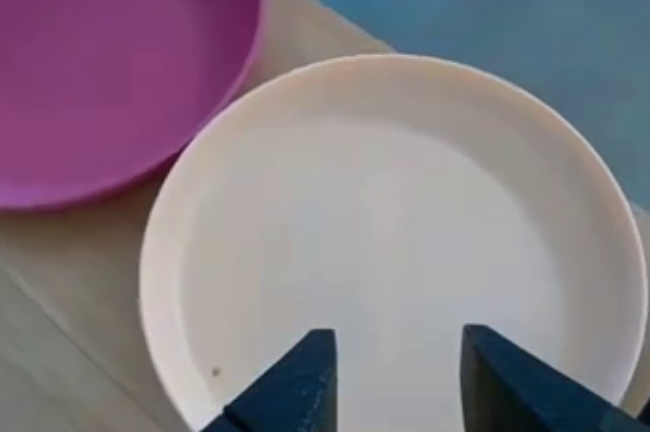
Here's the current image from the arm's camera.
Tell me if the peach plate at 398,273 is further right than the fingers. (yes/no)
Yes
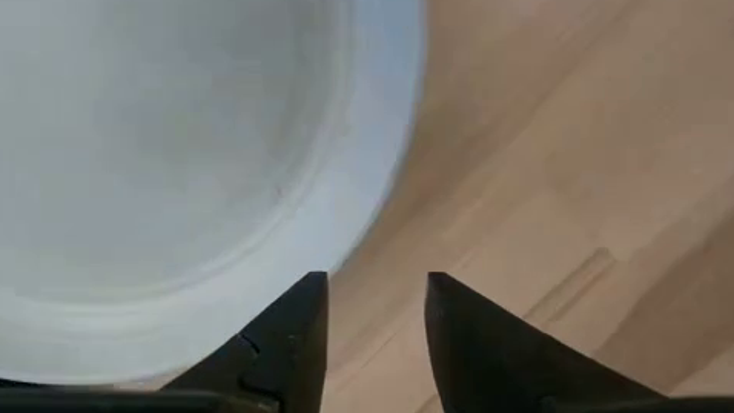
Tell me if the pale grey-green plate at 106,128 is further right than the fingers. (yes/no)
No
